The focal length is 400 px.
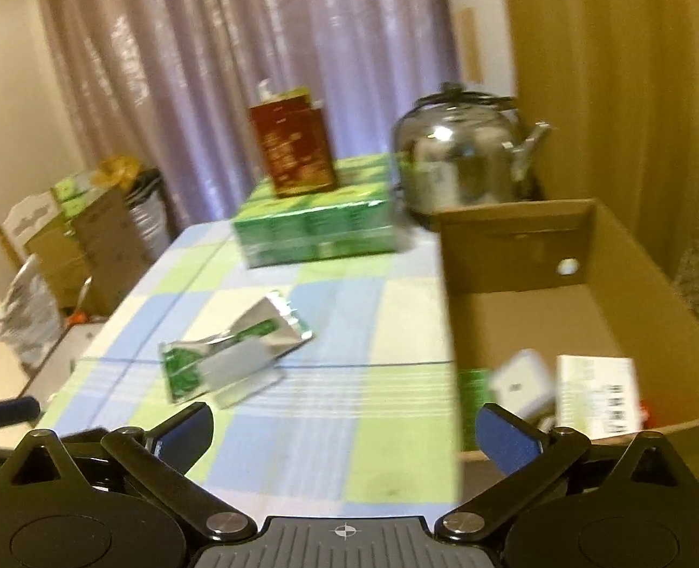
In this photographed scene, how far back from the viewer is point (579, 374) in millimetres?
303

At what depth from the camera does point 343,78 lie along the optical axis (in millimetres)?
1435

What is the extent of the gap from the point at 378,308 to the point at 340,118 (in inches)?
48.38

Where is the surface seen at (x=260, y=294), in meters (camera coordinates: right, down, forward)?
(-0.138, 0.016, 0.620)

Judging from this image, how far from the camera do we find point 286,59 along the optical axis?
138.6 centimetres

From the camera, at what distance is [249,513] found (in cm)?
31.9

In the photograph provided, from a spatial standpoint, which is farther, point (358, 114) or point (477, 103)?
point (358, 114)

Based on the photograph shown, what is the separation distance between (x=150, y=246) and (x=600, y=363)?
1690 millimetres

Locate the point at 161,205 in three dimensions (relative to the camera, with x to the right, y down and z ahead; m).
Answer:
(-0.825, -0.355, 1.630)

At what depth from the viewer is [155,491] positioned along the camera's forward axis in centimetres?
6.0

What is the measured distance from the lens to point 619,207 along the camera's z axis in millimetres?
738

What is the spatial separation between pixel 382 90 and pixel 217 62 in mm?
659

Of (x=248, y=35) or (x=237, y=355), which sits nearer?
(x=237, y=355)

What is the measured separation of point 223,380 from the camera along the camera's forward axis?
449 mm

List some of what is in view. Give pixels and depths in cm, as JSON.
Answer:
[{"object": "white medicine box", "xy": [597, 395], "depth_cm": 27.9}, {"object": "open cardboard box", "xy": [583, 244], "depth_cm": 45.7}, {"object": "white lidded case", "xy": [524, 382], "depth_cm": 33.2}]

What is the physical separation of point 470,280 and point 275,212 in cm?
32.3

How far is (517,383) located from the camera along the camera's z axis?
1.105 ft
